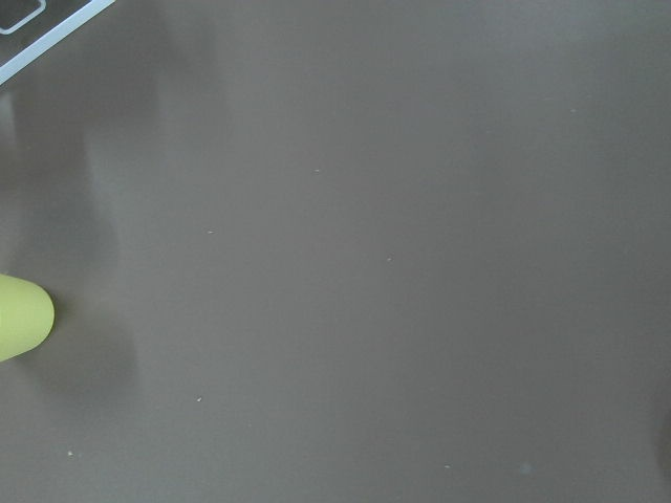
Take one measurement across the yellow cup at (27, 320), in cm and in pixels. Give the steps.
Physical size ~ 5.1 cm
Edges: (27, 281), (27, 350)
Apparent size = 350 - 281 = 69 px
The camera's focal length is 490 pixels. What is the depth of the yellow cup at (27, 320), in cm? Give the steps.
Depth = focal length * physical size / apparent size = 490 * 5.1 / 69 = 36.2 cm
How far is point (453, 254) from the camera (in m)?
0.39
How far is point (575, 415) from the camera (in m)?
0.38
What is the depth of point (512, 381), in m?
0.38
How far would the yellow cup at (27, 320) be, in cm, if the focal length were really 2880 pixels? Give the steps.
Depth = focal length * physical size / apparent size = 2880 * 5.1 / 69 = 212.9 cm
